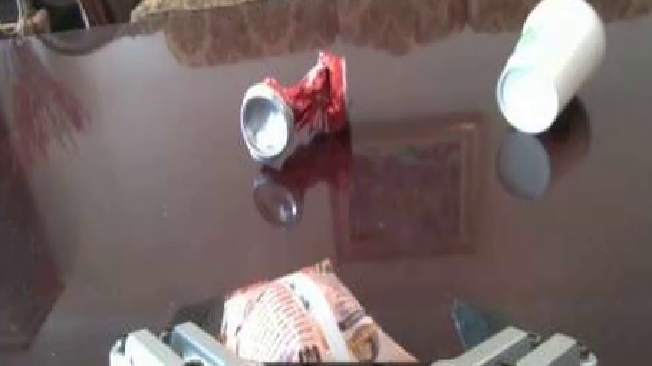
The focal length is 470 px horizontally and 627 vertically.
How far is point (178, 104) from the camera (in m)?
0.646
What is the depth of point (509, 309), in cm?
32.3
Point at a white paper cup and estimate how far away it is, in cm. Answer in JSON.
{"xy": [557, 52], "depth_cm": 44.4}
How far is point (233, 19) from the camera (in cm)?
89.5
